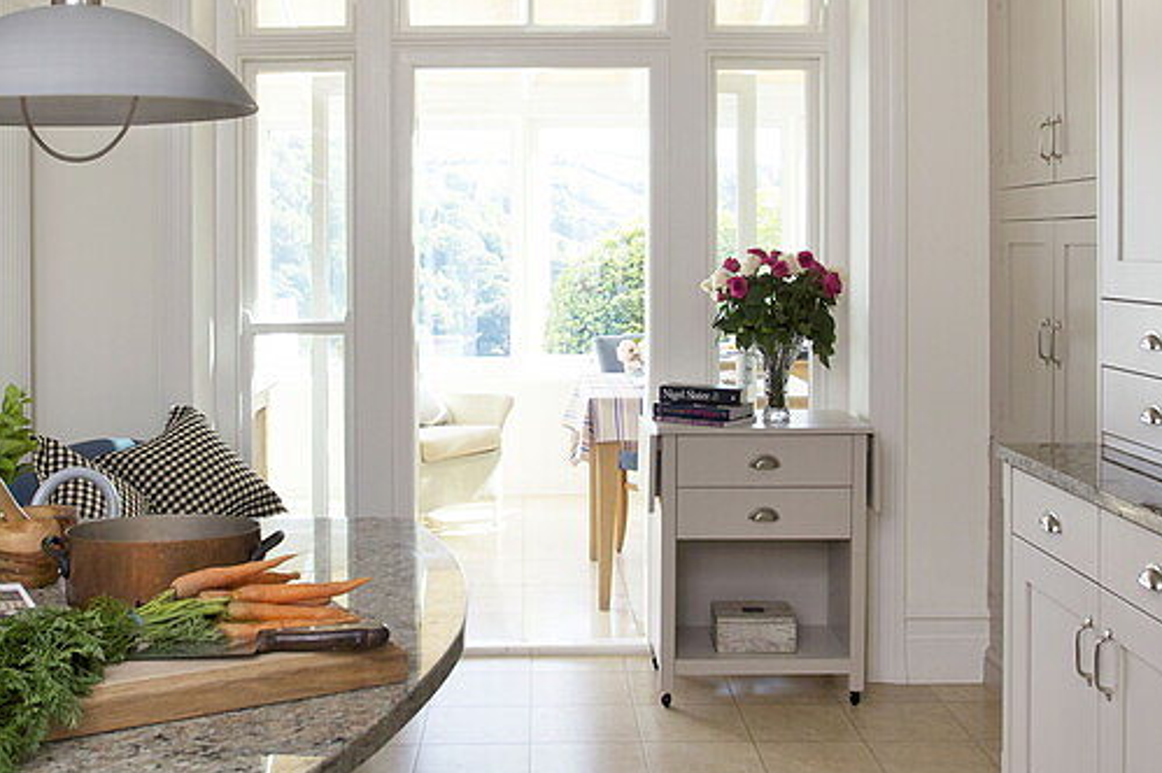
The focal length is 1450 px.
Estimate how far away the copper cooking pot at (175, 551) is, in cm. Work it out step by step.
Edge pixels: (63, 556), (260, 555)
Real size ~ 23.6 cm
Size in the image = sqrt((260 - 63)**2 + (556 - 555)**2) = 197 px
Distance = focal length * real size / size in the image = 1450 * 23.6 / 197 = 173.7 cm
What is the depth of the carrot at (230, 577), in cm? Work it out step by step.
Edge pixels: (166, 593), (287, 573)
Real size ~ 14.6 cm
Size in the image = sqrt((287 - 166)**2 + (593 - 573)**2) = 123 px
Distance = focal length * real size / size in the image = 1450 * 14.6 / 123 = 172.1 cm
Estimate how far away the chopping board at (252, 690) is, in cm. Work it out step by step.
Edge pixels: (80, 704), (404, 652)
Real size ~ 32.9 cm
Size in the image = sqrt((404 - 80)**2 + (704 - 652)**2) = 328 px
Distance = focal length * real size / size in the image = 1450 * 32.9 / 328 = 145.4 cm
